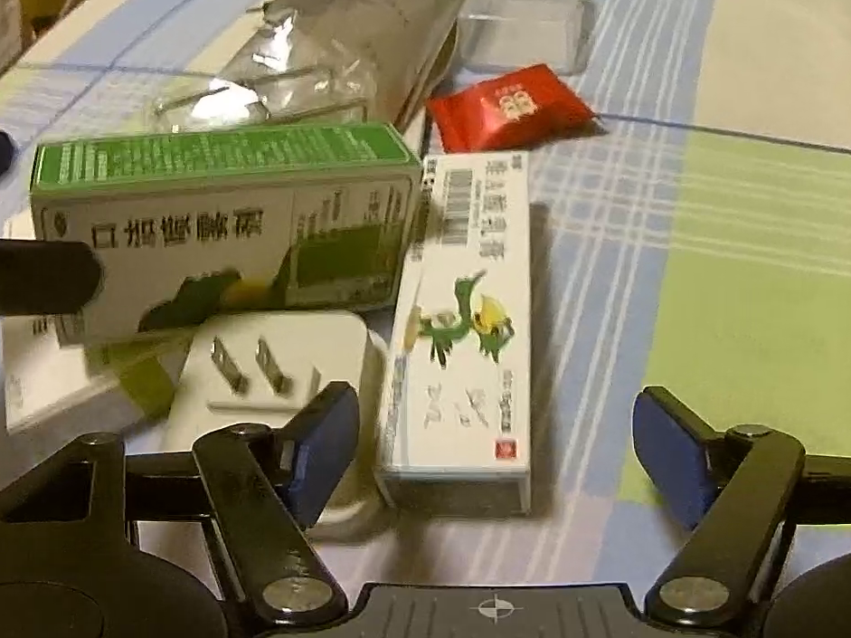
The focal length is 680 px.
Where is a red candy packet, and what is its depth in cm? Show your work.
Pixel: (524, 107)
Opposite edges: (441, 135), (571, 91)
Span in pixels = sqrt((571 - 441)**2 + (135 - 91)**2) = 137 px
Physical span ~ 5.8 cm
Distance from the camera = focal length * physical span / span in pixels = 680 * 5.8 / 137 = 28.8 cm
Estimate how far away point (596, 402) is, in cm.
19.5
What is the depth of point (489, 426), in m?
0.163
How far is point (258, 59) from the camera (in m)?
0.260
